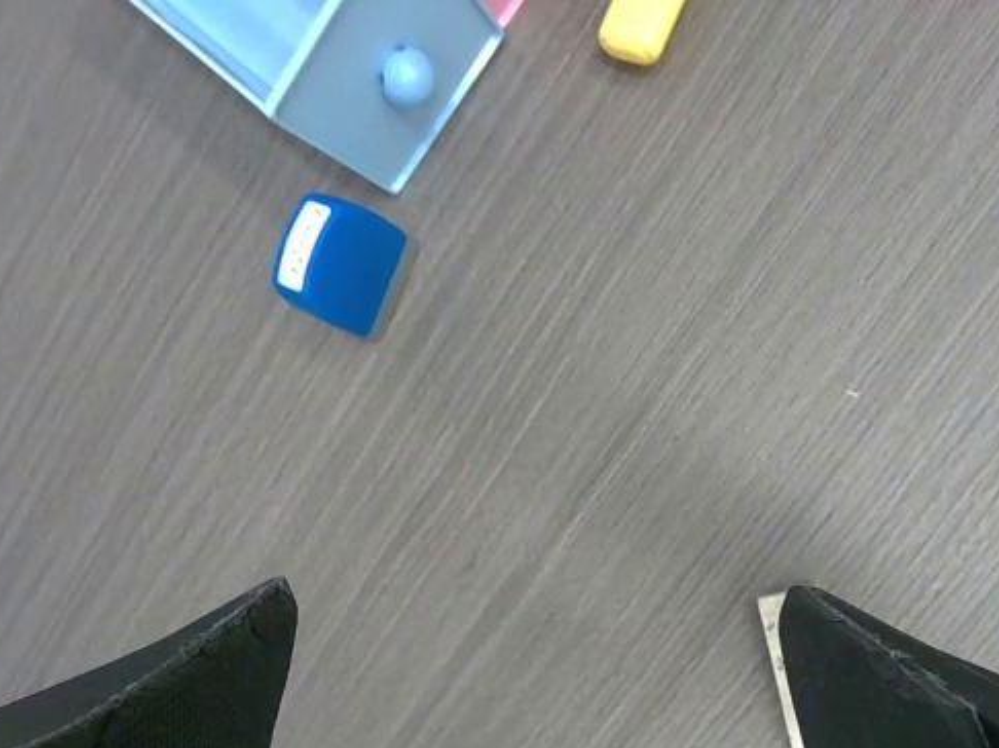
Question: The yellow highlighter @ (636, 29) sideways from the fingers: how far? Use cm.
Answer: Estimate: 3.0 centimeters right.

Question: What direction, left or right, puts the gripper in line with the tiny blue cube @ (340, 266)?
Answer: Looks like left.

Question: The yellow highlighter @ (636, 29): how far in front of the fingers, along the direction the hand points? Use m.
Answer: 0.214 meters ahead.

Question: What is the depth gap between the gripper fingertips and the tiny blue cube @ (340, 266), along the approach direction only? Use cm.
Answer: About 15.8 centimeters, forward only.

